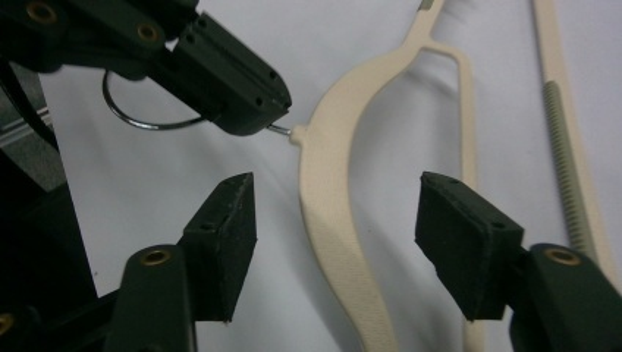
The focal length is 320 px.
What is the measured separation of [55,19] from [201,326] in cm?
10.7

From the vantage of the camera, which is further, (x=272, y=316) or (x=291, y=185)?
(x=291, y=185)

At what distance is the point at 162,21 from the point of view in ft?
0.329

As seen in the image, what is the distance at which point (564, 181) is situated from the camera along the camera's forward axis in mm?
140

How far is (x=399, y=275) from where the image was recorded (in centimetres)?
12.7

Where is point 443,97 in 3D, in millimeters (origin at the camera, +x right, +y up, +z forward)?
(72, 42, 171)

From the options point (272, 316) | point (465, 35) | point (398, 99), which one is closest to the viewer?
point (272, 316)

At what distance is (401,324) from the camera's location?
0.387 feet

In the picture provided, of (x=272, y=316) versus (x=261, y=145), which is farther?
(x=261, y=145)

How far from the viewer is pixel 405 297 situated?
12.3 centimetres

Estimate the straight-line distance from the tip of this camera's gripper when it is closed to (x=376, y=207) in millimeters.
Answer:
38

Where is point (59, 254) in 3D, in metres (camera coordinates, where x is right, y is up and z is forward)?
(-0.207, -0.065, 0.261)

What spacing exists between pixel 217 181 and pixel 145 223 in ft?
0.126

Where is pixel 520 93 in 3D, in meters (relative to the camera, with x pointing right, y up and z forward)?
(0.112, 0.044, 0.169)

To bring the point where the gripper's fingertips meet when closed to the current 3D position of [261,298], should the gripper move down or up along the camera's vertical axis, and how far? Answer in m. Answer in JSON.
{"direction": "down", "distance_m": 0.043}

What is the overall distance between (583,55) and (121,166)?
0.861ft

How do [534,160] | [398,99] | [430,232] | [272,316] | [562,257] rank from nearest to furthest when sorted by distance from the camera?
[562,257] < [430,232] < [272,316] < [534,160] < [398,99]

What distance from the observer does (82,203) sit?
0.160m

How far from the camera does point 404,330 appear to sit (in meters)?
0.117

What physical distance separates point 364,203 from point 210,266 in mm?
88

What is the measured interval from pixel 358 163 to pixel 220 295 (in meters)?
0.100

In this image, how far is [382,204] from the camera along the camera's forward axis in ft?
0.471

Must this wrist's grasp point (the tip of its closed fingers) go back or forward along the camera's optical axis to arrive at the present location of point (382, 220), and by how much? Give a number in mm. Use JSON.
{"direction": "forward", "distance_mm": 27}

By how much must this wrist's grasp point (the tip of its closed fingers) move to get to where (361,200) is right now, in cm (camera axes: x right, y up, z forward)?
(1.5, -0.5, 3.3)

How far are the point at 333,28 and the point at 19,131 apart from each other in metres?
1.317

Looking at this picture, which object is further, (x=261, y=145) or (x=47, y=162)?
(x=47, y=162)

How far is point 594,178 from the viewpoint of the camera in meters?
0.140
